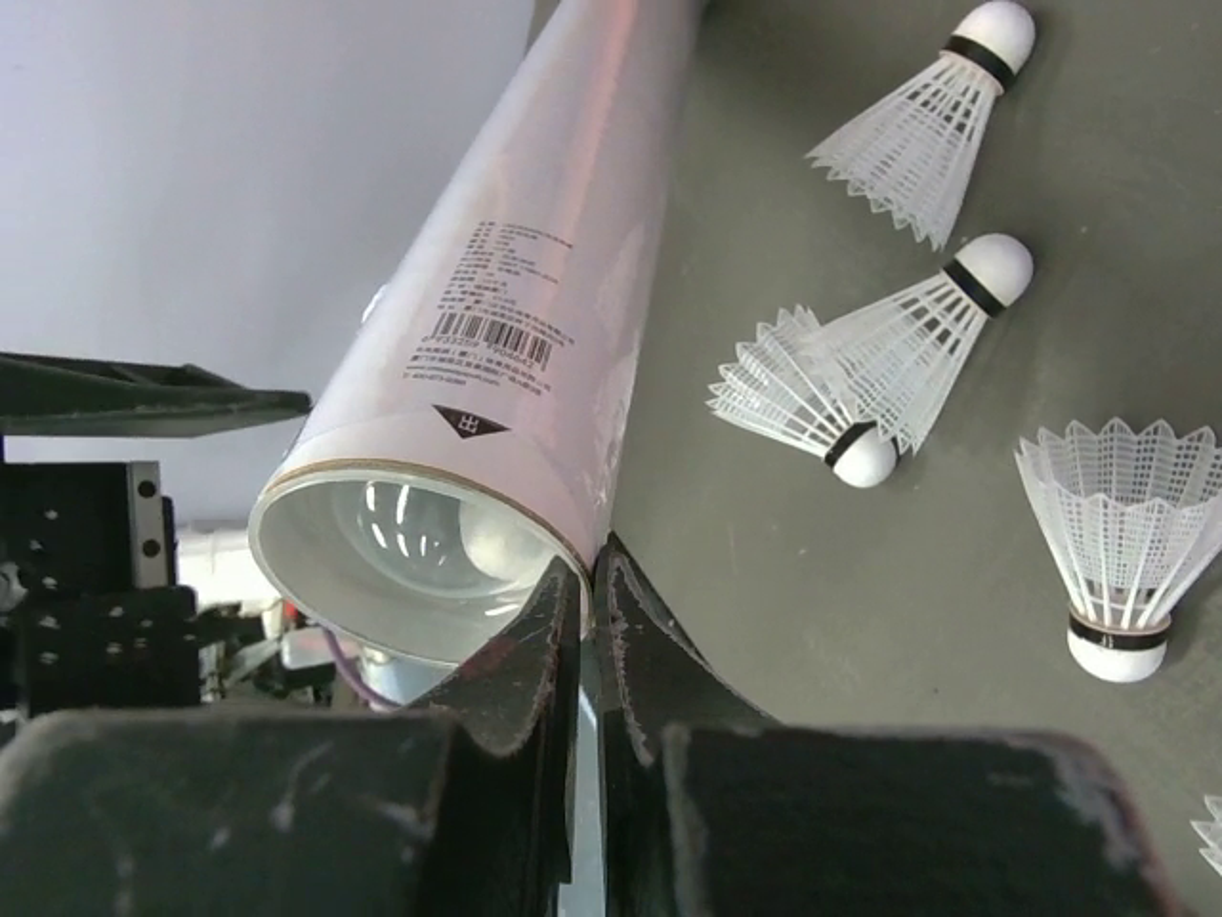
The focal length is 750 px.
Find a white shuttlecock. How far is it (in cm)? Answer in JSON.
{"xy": [1127, 505], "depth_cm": 19.7}
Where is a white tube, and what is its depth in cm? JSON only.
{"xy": [451, 463], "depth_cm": 12.1}
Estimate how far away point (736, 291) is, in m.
0.40
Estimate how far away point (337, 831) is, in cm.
3.1
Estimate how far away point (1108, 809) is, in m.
0.03
